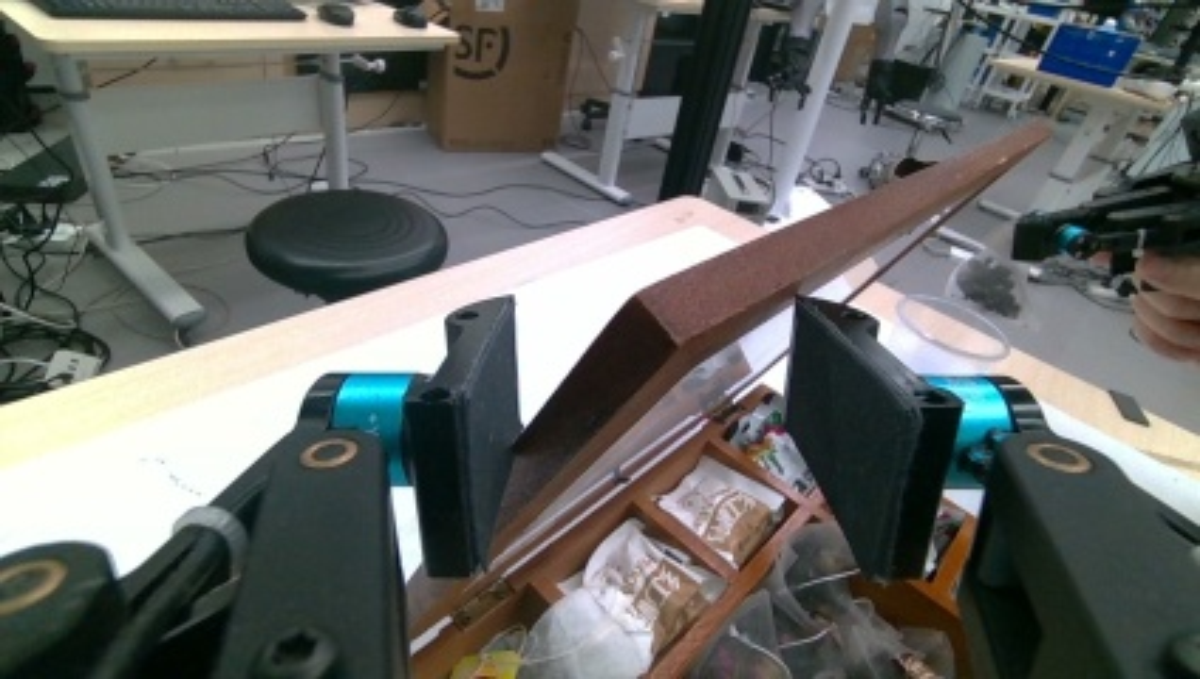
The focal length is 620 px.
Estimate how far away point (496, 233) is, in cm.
207.4
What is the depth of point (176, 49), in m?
1.08
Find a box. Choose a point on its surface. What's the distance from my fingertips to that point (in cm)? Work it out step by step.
Where the fingertips would meet: pixel (655, 350), depth: about 11.2 cm
Box: pixel (496, 77), depth: about 244.6 cm
Forward = object depth - fingertip depth = 244.6 - 11.2 = 233.4 cm
Right of the fingertips: about -42.5 cm
Down from the fingertips: about -104.7 cm
Straight-line distance = sqrt(forward^2 + right^2 + down^2) = sqrt(233.4^2 + (-42.5)^2 + (-104.7)^2) = 259.3 cm
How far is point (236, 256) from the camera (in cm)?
172.2
